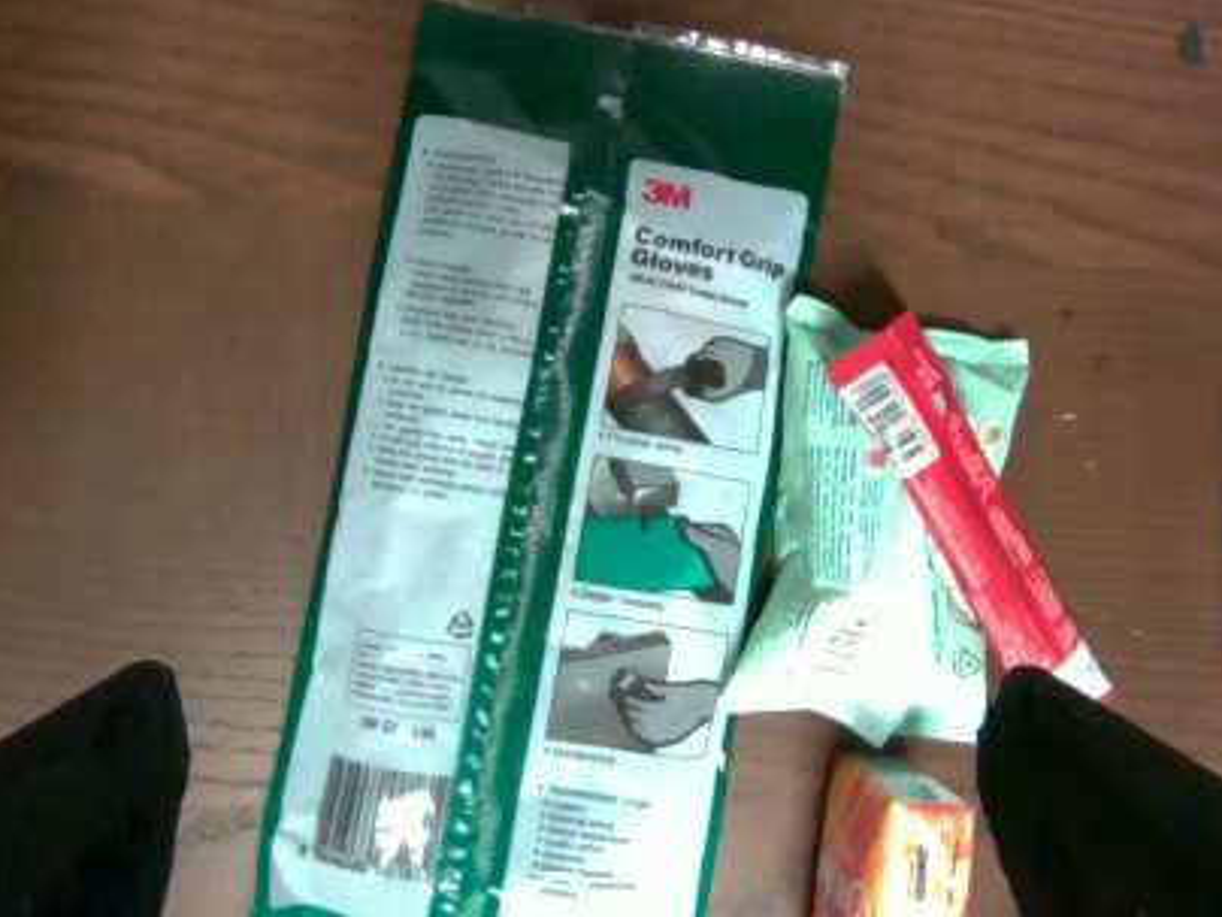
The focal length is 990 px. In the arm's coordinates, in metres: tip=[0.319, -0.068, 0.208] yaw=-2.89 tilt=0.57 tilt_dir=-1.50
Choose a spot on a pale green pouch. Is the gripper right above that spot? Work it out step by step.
Pale green pouch: at (866, 643)
Going straight down, the gripper lands at: (495, 555)
Offset right in the image ≈ 0.108 m
Offset up in the image ≈ -0.023 m
Image right, in the arm's axes = (cos(yaw), sin(yaw)) = (cos(-2.89), sin(-2.89)) = (-0.969, -0.249)
Image up, in the arm's axes = (-sin(yaw), cos(yaw)) = (0.249, -0.969)
Move = offset right × image right + offset up × image up = 0.108 × (-0.969, -0.249) + (-0.023) × (0.249, -0.969) = (-0.110, -0.005) m
New position = tip + move = (0.319, -0.068) + (-0.110, -0.005) = (0.209, -0.073) m
Distance to move = √((-0.110)² + (-0.005)²) = 0.110 m
Lined up (within 0.02 m)? 0.110 ≥ 0.02, so no
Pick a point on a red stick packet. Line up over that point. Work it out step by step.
Red stick packet: at (893, 385)
Going straight down, the gripper lands at: (495, 555)
Offset right in the image ≈ 0.113 m
Offset up in the image ≈ 0.051 m
Image right, in the arm's axes = (cos(yaw), sin(yaw)) = (cos(-2.89), sin(-2.89)) = (-0.969, -0.249)
Image up, in the arm's axes = (-sin(yaw), cos(yaw)) = (0.249, -0.969)
Move = offset right × image right + offset up × image up = 0.113 × (-0.969, -0.249) + 0.051 × (0.249, -0.969) = (-0.097, -0.078) m
New position = tip + move = (0.319, -0.068) + (-0.097, -0.078) = (0.222, -0.146) m
Distance to move = √((-0.097)² + (-0.078)²) = 0.124 m
Already lined up (within 0.02 m)? 0.124 ≥ 0.02, so no
